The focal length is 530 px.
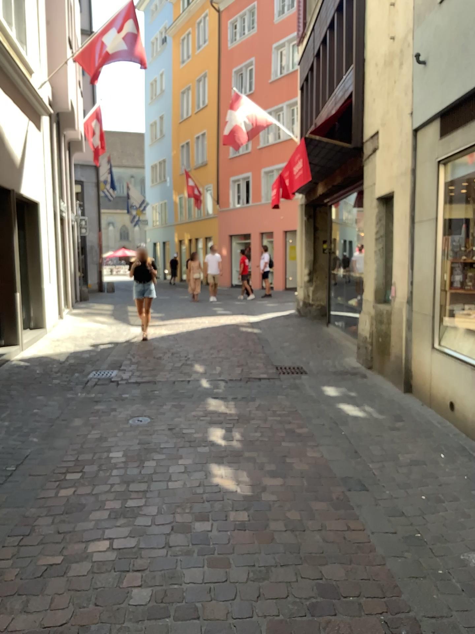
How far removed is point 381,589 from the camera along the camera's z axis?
226cm

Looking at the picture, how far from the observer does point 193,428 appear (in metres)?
4.35

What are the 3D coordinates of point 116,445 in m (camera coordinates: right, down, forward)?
(-0.91, 0.97, 3.96)

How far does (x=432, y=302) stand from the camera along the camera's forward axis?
4.76 m

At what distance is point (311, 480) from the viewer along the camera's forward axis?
335 centimetres

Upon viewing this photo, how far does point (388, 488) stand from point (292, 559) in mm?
1055

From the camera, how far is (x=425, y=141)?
4770mm

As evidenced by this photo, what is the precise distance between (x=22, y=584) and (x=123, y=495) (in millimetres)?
873

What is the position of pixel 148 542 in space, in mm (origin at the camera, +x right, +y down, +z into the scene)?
(-438, 1104, 2596)

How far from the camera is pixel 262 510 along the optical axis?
293cm

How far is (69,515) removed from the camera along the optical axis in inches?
114

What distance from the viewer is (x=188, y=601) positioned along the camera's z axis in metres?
2.15

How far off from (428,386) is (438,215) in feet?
5.00

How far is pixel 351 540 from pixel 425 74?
3.91 metres

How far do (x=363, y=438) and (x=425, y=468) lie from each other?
0.67 m

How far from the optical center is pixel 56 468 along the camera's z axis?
358 centimetres

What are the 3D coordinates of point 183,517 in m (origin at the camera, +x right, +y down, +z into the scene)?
(-0.30, 1.08, 2.84)
